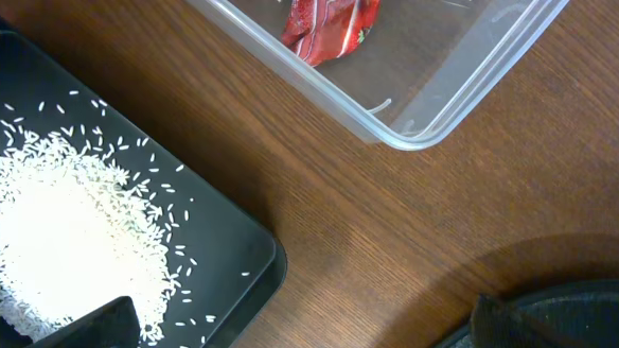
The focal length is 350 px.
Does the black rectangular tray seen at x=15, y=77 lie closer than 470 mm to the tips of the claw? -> Yes.
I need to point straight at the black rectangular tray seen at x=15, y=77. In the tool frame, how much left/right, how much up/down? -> 202 mm to the left and 39 mm up.
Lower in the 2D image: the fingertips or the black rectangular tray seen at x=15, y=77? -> The fingertips.
